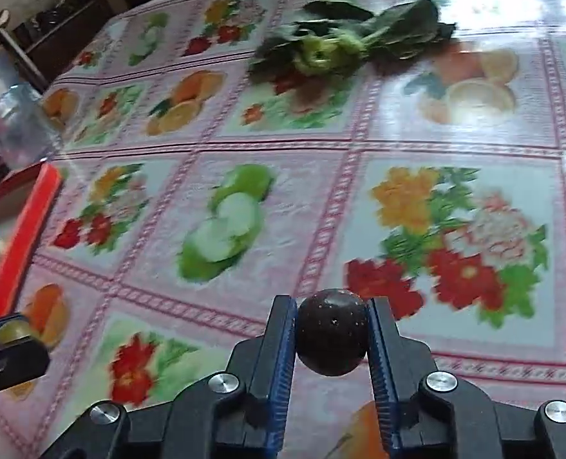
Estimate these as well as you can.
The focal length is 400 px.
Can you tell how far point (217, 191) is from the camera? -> Close to 253 mm.
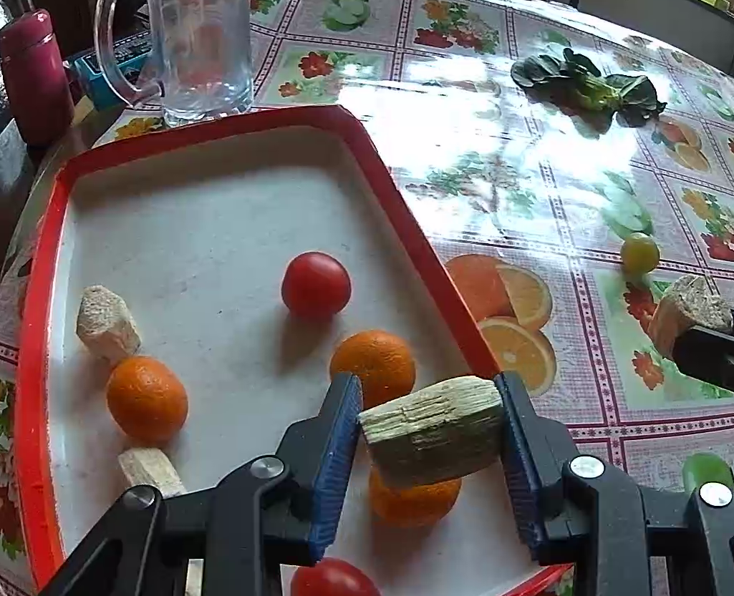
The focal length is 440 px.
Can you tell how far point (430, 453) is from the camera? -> Close to 105 mm.
